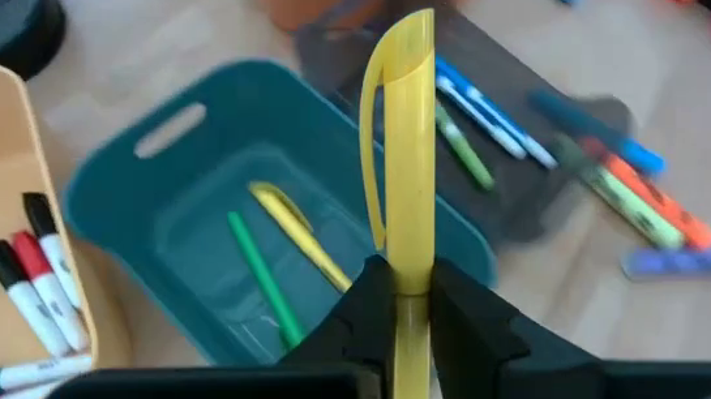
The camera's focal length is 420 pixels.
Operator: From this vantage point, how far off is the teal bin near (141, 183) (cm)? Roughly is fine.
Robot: 25
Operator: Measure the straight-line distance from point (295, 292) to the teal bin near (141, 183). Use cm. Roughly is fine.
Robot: 12
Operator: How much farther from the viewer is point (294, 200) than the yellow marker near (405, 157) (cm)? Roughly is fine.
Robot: 21
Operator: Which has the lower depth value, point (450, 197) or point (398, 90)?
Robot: point (398, 90)
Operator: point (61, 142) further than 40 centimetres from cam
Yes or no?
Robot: no
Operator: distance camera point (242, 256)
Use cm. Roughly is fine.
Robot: 29
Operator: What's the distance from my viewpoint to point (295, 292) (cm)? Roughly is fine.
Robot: 28
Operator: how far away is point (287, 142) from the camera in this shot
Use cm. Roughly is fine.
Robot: 30
